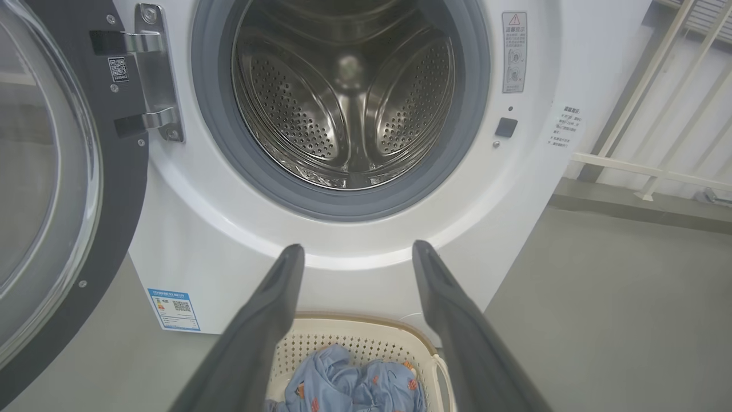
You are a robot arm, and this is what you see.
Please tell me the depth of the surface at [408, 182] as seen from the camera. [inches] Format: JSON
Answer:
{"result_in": 15.4}
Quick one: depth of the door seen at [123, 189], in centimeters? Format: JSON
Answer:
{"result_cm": 27.5}
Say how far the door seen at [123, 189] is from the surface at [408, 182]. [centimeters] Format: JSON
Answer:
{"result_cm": 32.5}
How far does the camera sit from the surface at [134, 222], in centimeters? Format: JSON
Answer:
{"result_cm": 29.9}
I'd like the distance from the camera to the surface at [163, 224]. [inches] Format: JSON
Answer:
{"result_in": 15.0}
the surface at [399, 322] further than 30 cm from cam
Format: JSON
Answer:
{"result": true}
